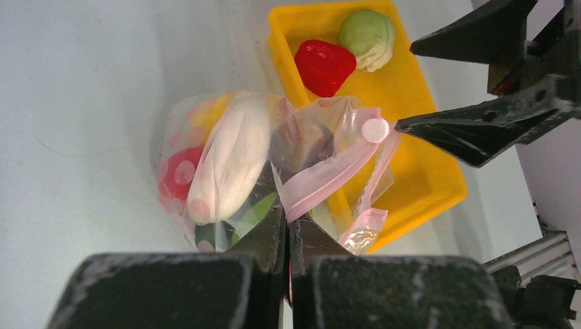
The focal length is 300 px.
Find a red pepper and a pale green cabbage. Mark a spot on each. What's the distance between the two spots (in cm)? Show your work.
Red pepper: at (325, 62), depth ≈ 43.8 cm
Pale green cabbage: at (368, 30), depth ≈ 45.6 cm
Difference across the image ≈ 8.8 cm
Depth difference = 45.6 - 43.8 = 1.8 cm
Total distance = √(difference across the image² + depth difference²) = √(8.8² + 1.8²) = 9.0 cm
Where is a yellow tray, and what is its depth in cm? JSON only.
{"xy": [426, 191], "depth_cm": 53.5}
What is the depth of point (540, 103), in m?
0.18
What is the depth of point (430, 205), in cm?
49.2
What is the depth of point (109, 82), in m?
0.37
